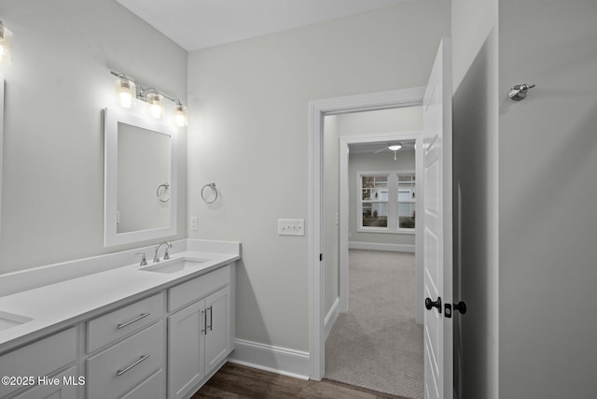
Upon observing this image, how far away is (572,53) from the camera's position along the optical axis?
0.95 meters

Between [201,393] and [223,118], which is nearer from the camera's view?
[201,393]

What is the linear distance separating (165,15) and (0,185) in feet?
5.01

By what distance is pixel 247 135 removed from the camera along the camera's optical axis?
7.50ft

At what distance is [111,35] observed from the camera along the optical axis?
6.15 ft

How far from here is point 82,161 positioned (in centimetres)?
170

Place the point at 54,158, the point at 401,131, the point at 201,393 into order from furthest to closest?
1. the point at 401,131
2. the point at 201,393
3. the point at 54,158

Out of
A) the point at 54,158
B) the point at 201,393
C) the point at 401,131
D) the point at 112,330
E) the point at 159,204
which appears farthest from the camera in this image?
the point at 401,131

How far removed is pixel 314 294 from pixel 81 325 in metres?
1.39

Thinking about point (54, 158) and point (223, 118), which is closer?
point (54, 158)

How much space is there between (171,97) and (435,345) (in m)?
2.54

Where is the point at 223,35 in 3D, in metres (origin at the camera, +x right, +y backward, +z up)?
(-0.61, -2.26, 1.32)

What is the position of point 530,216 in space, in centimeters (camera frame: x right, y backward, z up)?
(81, -98, -6)

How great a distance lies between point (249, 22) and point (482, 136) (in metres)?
1.81

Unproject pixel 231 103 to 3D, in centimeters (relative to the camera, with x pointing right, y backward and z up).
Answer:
(-56, -234, 81)

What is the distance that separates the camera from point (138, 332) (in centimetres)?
144

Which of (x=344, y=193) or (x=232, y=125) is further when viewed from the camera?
(x=344, y=193)

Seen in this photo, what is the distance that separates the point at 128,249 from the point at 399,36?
7.83 feet

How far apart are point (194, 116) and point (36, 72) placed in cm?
110

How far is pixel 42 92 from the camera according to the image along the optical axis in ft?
4.97

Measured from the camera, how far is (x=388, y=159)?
7129mm

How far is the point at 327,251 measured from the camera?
9.53 feet

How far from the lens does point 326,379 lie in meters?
2.08
